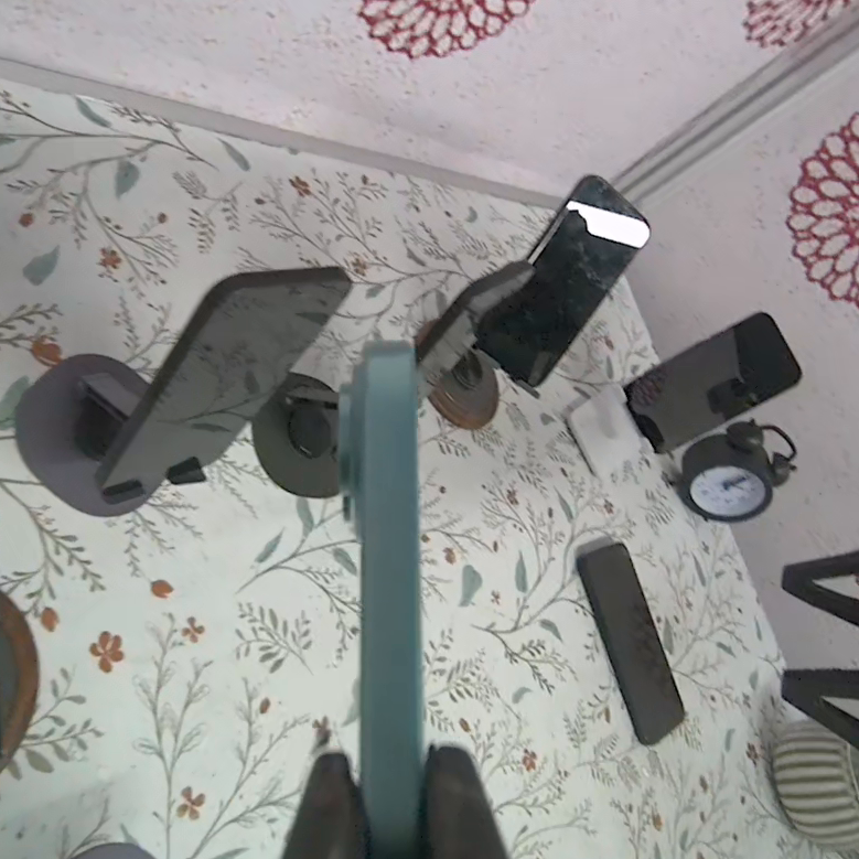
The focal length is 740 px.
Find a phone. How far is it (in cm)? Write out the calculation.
Position in the image: (583, 253)
Edge pixels: (501, 367), (622, 196)
Span in pixels = √((622 - 501)² + (367 - 196)²) = 209 px
True span ≈ 14.8 cm
Distance from the camera = focal length · true span / span in pixels = 740 · 14.8 / 209 = 52.4 cm
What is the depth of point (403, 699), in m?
0.09
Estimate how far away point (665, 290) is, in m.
0.96
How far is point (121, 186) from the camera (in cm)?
47.7
